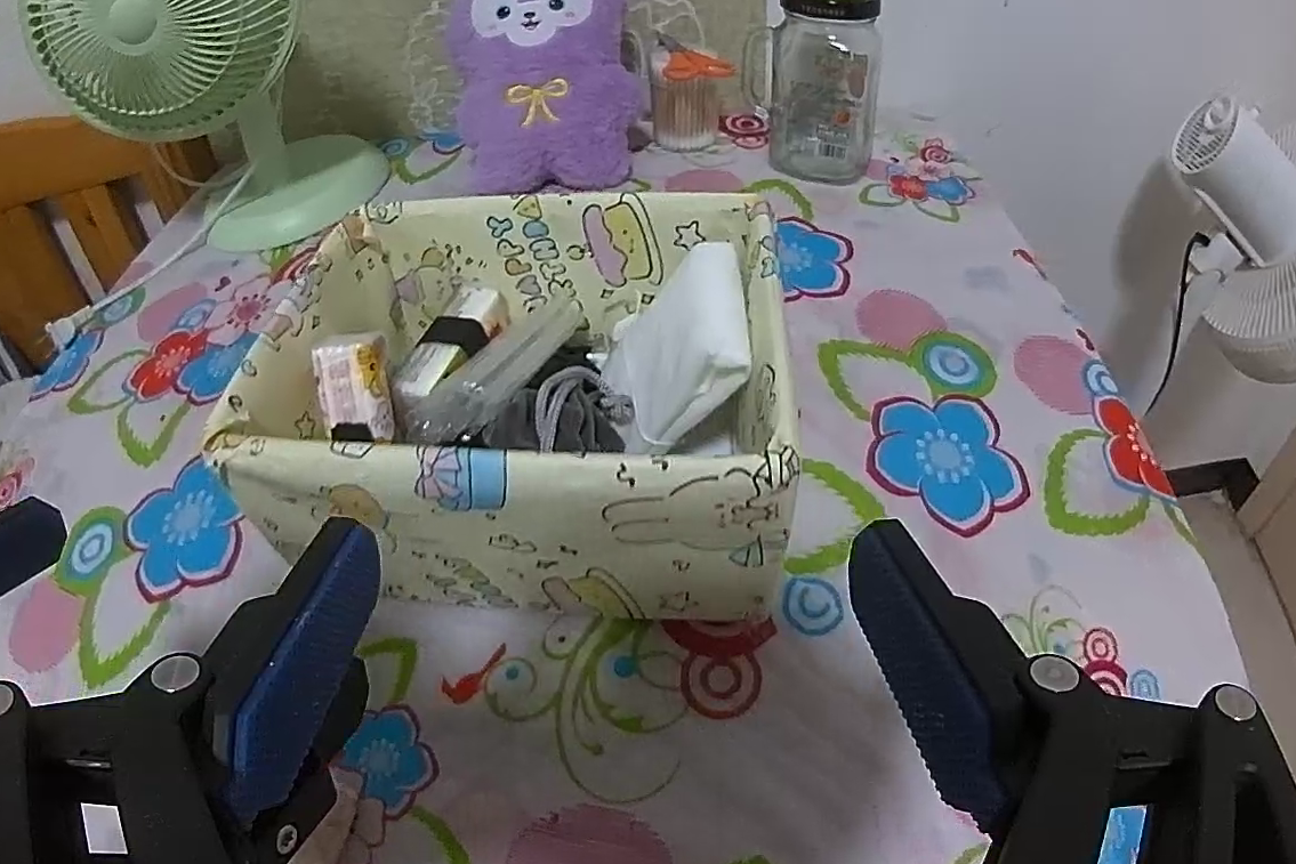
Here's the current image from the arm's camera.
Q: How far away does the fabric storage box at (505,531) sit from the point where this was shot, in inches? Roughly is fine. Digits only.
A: 8
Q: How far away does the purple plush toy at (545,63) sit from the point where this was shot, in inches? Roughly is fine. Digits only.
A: 18
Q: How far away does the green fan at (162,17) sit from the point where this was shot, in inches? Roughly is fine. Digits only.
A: 13
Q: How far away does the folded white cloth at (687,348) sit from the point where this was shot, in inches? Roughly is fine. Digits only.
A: 10
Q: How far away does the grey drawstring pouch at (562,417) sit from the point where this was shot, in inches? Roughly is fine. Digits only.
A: 10
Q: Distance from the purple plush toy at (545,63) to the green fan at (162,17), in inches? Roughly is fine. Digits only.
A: 10
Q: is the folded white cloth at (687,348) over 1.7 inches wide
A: yes
